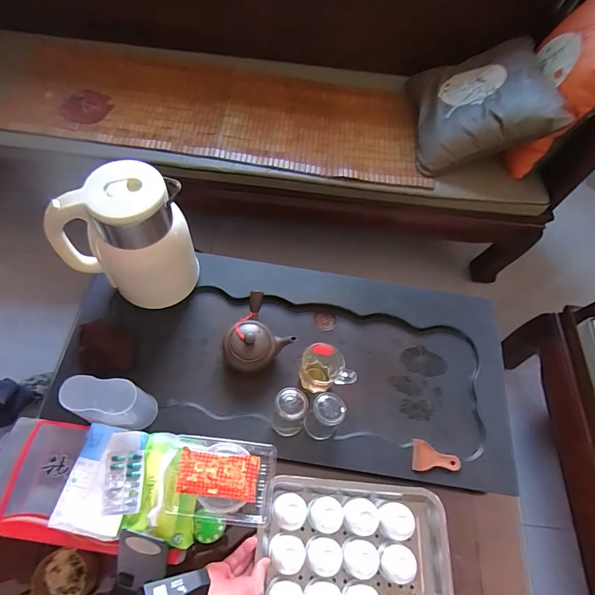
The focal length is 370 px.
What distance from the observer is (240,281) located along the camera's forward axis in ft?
2.369

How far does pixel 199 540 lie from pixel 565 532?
1.108 metres

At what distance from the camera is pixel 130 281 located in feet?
2.036

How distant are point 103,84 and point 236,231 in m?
0.600

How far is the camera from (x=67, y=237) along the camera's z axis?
554 mm

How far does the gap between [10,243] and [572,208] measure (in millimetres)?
2361

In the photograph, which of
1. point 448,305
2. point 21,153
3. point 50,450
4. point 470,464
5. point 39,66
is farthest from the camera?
point 39,66

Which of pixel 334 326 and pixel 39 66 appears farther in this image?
pixel 39 66

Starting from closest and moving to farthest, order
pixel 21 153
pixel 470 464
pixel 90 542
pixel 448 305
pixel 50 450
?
pixel 90 542
pixel 50 450
pixel 470 464
pixel 448 305
pixel 21 153

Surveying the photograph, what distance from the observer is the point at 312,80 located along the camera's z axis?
1222mm

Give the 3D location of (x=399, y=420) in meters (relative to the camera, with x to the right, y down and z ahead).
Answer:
(0.174, 0.213, 0.646)

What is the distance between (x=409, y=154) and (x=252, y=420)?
0.936 m

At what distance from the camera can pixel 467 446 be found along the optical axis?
0.630m

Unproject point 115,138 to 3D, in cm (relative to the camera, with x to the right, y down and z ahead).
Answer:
(-49.5, -43.0, 100.2)

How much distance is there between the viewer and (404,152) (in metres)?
1.173

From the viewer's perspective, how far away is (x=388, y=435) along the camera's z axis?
63.0 centimetres

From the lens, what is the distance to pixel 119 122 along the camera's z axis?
105.2cm

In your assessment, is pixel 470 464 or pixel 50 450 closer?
pixel 50 450

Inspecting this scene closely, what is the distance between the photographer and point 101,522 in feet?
1.507

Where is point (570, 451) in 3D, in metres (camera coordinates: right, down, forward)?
(0.682, 0.389, 0.964)

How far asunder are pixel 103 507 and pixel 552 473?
1241 millimetres

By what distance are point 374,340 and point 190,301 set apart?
357mm

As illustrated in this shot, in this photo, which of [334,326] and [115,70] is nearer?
[334,326]
